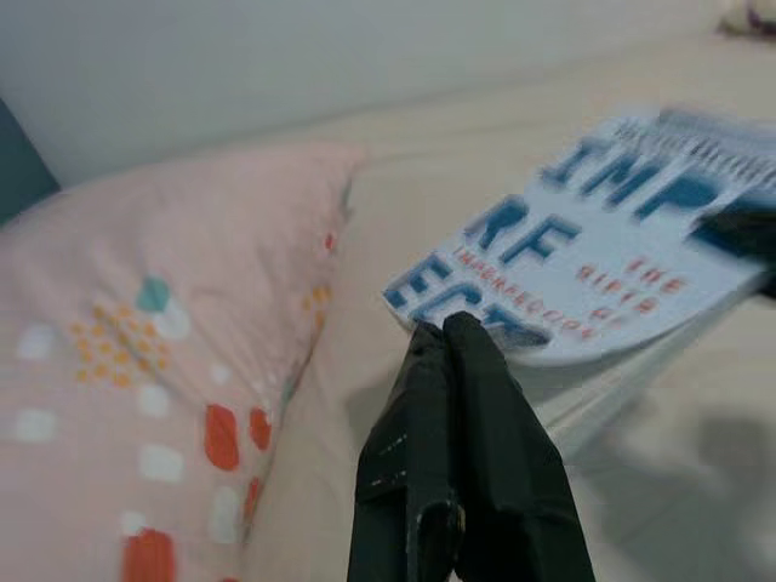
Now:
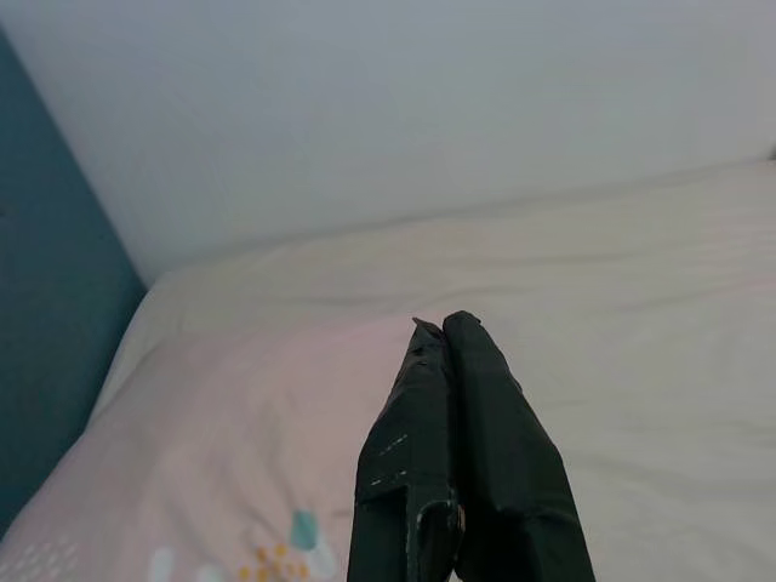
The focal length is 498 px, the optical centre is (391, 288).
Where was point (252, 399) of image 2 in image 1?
[121, 204]
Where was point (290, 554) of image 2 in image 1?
[134, 316]
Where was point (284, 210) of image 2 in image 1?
[208, 106]
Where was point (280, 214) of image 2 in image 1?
[205, 110]
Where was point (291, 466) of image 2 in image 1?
[150, 247]
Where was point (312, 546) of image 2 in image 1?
[162, 309]
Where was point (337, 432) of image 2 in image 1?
[211, 224]
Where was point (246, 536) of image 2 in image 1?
[86, 301]
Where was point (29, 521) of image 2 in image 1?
out of view
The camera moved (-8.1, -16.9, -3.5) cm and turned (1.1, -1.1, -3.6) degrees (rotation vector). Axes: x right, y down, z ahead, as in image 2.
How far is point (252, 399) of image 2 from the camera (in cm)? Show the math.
In image 1: (121, 204)
Lens distortion: small
With the camera's turn undone = (121, 204) rotated by (-1.1, 1.1, 3.6) degrees = (140, 198)
Parallax in y = 198 - 399 = -201 px
Pixels from centre = 198 - 288 = -90 px
Depth = (focal length * move down - pixels from centre * move ahead) / parallax = (498 * (-16.9) - (-90) * (-3.5)) / (-201) = (-8416.2 - 315) / (-201) = -8731.2 / (-201) = 43.4 cm
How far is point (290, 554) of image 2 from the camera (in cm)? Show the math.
In image 1: (134, 316)
Lens distortion: small
With the camera's turn undone = (134, 316) rotated by (-1.1, 1.1, 3.6) degrees = (144, 310)
Parallax in y = 310 - 554 = -244 px
Pixels from centre = 310 - 288 = 22 px
Depth = (focal length * move down - pixels from centre * move ahead) / parallax = (498 * (-16.9) - 22 * (-3.5)) / (-244) = (-8416.2 - (-77)) / (-244) = -8339.2 / (-244) = 34.2 cm
